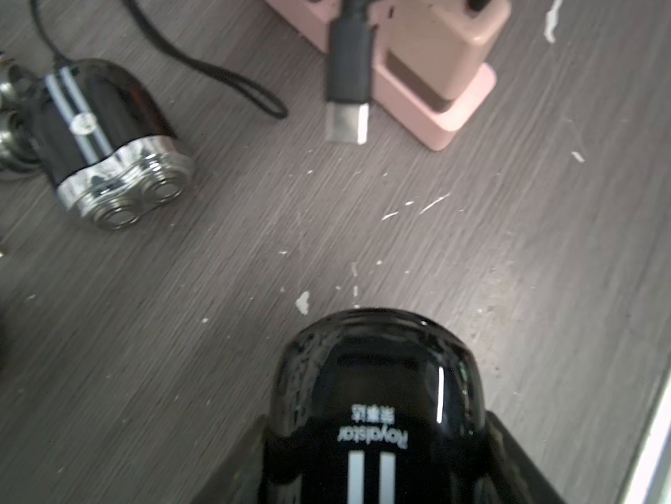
In this picture, how far from the camera is point 174,25? Answer in centimetres. No need to be exact. Use a full sentence.
Answer:
Measured from the camera, point 174,25 is 20 centimetres away.
Is point 204,25 more in the foreground than point 144,400? (Y/N)
Answer:
N
Which of point 192,417 and point 291,36 is at the greater distance from the camera? Use a full sentence.
Answer:
In this photo, of point 192,417 and point 291,36, the more distant one is point 291,36.
I want to know how far point 522,123 is from the camera. Answer in centimetres. No need to be exact. Use a full sentence.
Answer:
From the viewpoint of this photo, point 522,123 is 19 centimetres away.
